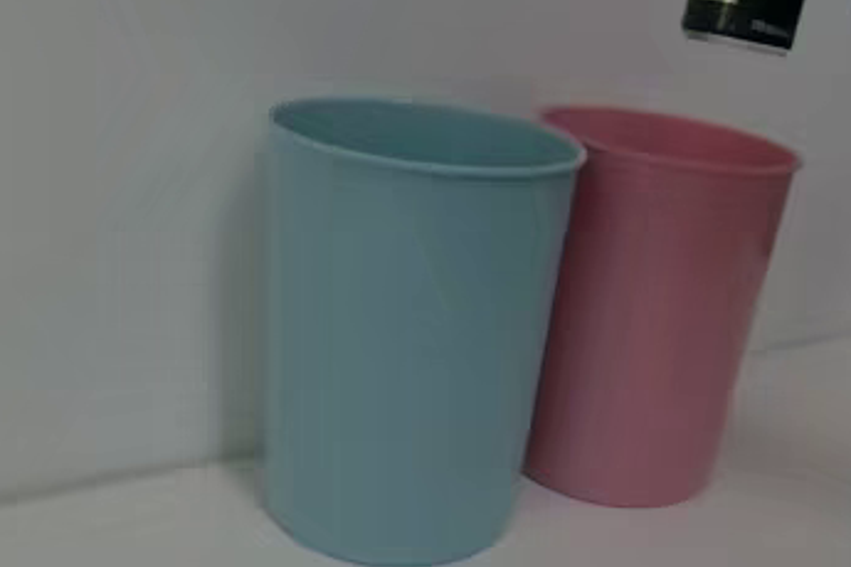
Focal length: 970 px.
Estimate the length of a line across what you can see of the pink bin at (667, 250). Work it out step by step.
Physical size: about 25.5 cm
Opposite edges: (651, 504), (673, 117)
Size in pixels = sqrt((673 - 651)^2 + (504 - 117)^2) = 388 px
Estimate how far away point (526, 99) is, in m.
0.616
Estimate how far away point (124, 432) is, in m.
0.537
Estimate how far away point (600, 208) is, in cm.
52.1
